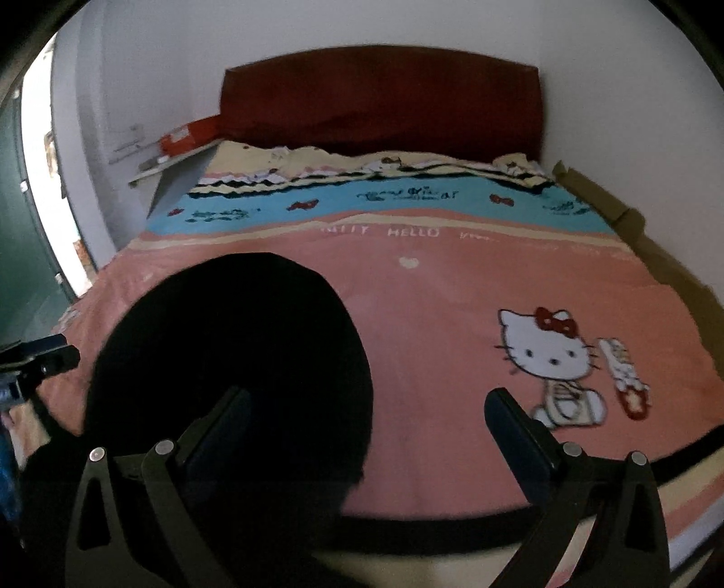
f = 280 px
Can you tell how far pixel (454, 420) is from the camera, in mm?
261 mm.
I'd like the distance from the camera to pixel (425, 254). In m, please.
0.488 m.
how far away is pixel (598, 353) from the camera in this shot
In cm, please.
30.1 cm.
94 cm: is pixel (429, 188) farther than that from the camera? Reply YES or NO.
NO.
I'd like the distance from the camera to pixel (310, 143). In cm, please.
100.0 cm.
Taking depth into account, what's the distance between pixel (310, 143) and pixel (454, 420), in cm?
113.8 cm.
